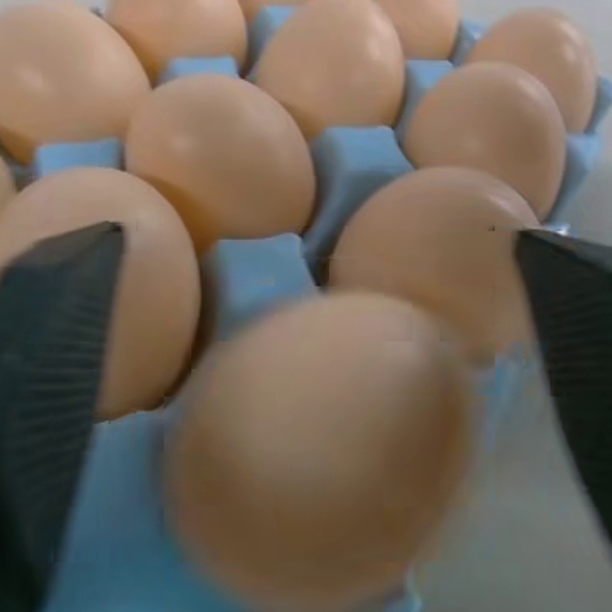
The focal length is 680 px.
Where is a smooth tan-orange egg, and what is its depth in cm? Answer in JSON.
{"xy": [333, 64], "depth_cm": 17.0}
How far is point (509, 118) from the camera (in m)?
0.157
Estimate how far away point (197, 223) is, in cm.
13.6
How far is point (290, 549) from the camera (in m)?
0.083
